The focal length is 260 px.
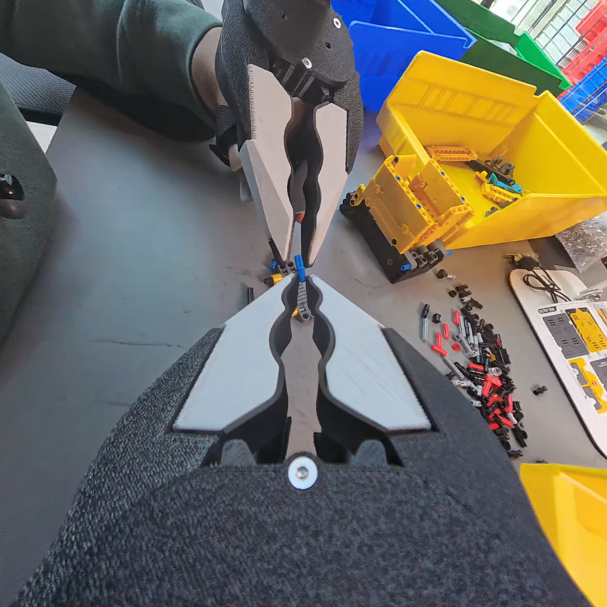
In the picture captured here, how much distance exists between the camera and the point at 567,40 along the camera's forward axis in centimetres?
339.3

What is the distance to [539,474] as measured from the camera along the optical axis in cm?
18.2

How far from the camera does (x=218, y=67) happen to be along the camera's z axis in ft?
0.45

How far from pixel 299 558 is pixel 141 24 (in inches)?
12.55

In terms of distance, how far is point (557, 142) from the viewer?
396 millimetres

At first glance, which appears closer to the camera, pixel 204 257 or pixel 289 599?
pixel 289 599

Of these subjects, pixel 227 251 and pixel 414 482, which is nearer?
pixel 414 482

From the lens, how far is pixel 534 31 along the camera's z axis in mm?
3723

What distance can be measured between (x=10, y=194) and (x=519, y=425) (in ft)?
1.33

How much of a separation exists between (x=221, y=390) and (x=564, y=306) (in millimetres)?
435

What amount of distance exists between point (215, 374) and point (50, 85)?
434 millimetres

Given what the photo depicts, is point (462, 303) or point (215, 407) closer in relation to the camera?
point (215, 407)

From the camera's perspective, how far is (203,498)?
4.8 cm

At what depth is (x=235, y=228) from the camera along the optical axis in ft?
0.78

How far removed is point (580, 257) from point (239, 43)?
0.55 meters

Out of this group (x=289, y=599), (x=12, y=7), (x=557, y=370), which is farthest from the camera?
(x=557, y=370)

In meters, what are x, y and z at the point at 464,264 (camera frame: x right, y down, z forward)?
(0.199, -0.049, 0.323)

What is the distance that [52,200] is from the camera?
18.0cm

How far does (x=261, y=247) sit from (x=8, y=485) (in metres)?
0.21

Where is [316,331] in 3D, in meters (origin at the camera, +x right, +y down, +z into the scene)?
(0.005, 0.011, 0.108)

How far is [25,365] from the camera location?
0.15m

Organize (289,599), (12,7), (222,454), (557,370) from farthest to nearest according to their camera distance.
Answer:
(557,370), (12,7), (222,454), (289,599)

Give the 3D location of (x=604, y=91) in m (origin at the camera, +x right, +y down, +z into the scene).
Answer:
(3.674, -2.607, 3.166)
